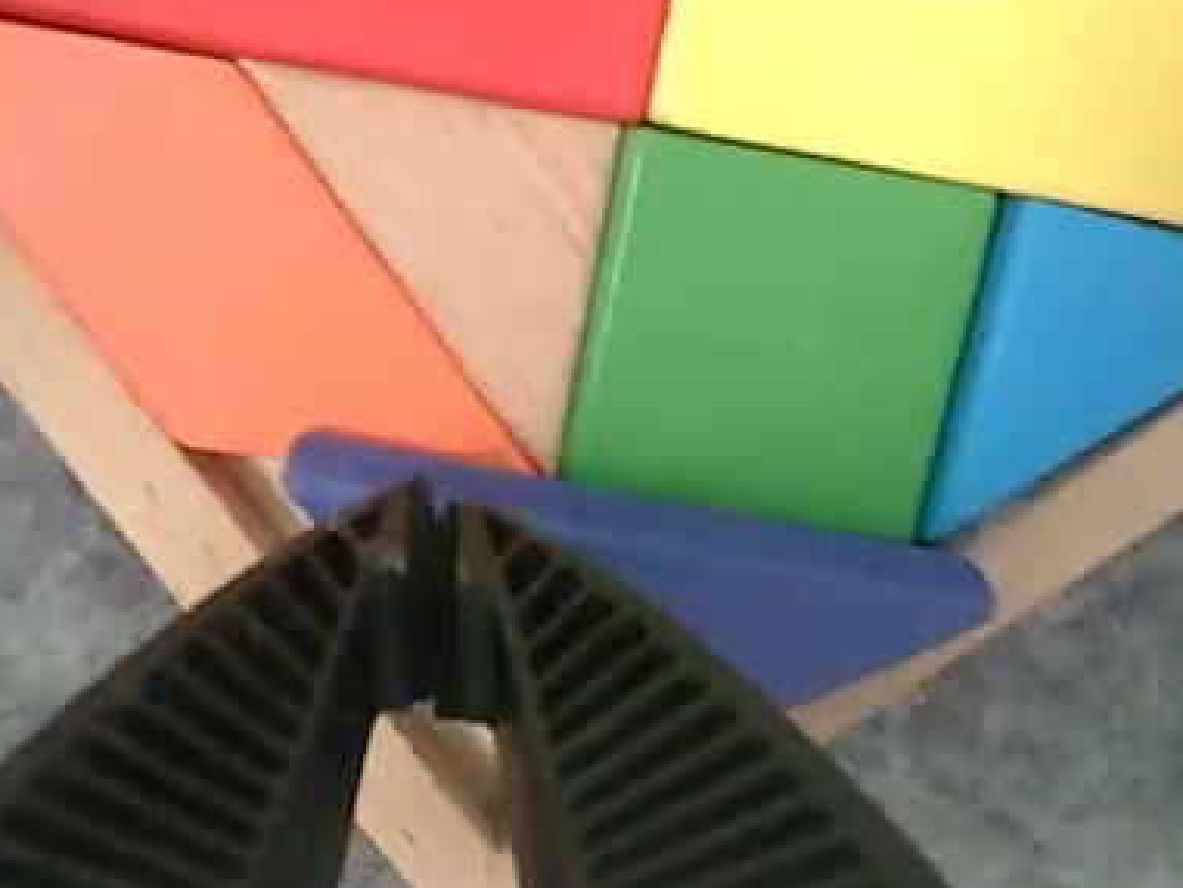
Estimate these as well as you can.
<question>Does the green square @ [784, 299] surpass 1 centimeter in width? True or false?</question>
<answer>True.</answer>
